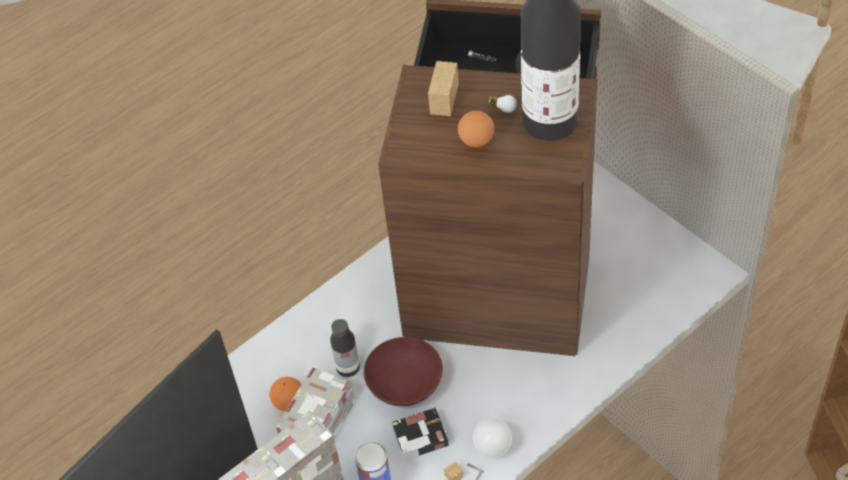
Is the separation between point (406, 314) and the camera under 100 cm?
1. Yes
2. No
2
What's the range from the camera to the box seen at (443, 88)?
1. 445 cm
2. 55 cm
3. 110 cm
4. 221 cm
4
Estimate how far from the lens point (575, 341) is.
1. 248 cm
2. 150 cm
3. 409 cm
1
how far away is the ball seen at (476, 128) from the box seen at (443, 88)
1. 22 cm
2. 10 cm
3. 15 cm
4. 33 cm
2
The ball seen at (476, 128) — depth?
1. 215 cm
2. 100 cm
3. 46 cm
1
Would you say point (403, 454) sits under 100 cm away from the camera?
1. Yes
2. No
2
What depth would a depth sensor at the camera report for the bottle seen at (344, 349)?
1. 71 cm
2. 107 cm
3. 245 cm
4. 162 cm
3
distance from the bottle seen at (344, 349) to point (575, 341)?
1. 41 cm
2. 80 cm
1
